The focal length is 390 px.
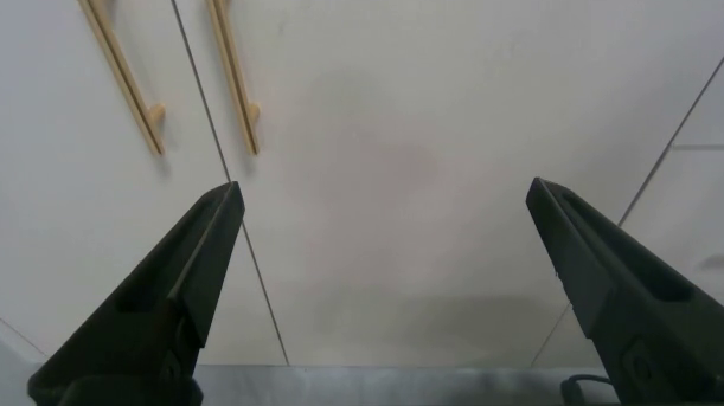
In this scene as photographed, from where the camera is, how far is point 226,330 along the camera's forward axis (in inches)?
21.42

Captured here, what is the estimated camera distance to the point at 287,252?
1.322 ft

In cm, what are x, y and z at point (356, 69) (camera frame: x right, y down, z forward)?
(-0.4, -9.2, 26.4)

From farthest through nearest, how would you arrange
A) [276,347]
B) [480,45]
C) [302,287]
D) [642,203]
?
[276,347] → [302,287] → [642,203] → [480,45]

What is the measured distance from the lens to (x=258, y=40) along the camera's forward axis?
251 mm

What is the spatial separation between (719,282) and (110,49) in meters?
0.65

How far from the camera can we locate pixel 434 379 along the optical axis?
736 millimetres

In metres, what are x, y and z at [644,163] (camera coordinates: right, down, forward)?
(0.235, -0.033, 0.318)

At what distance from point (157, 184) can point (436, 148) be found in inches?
9.65

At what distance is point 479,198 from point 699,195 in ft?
0.66

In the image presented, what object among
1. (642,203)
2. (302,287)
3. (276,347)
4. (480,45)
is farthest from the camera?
(276,347)

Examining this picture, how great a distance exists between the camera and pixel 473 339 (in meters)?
0.55

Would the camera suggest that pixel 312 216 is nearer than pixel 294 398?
Yes

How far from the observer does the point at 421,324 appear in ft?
1.69

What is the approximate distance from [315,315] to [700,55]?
0.45m

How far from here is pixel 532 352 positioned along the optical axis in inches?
22.58

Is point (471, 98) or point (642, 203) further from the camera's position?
point (642, 203)

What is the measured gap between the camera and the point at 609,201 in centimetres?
34.9

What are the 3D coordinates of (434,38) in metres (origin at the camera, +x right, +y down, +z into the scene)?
(0.047, -0.106, 0.249)

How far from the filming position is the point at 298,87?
27.3cm

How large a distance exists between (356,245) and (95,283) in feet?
1.07

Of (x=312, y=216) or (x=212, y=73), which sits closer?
(x=212, y=73)

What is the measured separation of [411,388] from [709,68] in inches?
26.02
